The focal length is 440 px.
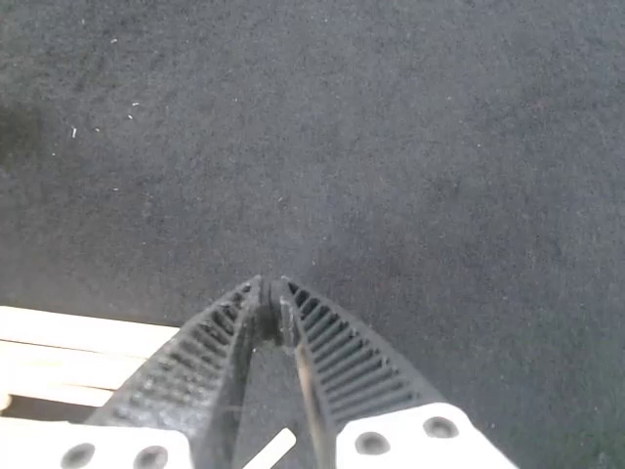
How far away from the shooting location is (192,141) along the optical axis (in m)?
0.174

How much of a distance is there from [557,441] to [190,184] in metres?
0.160

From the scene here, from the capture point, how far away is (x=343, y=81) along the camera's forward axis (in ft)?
0.588

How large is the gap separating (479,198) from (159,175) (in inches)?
4.86

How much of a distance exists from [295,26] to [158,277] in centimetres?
11.5

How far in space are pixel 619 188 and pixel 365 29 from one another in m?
0.117

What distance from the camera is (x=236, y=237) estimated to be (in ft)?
0.547

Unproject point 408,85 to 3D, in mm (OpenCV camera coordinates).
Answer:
(41, -57, 179)

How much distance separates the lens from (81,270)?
16.4 centimetres

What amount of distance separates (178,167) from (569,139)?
15.3cm

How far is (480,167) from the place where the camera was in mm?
172

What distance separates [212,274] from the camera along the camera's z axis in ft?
0.538

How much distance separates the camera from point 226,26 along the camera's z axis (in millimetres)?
184

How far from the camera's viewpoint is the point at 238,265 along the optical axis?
16.5 cm

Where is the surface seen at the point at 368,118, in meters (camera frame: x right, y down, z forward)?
(0.025, -0.043, 0.176)

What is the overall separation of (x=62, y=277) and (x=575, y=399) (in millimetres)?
189

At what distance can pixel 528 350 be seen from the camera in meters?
0.159

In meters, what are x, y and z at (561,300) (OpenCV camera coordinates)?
(0.093, 0.027, 0.162)
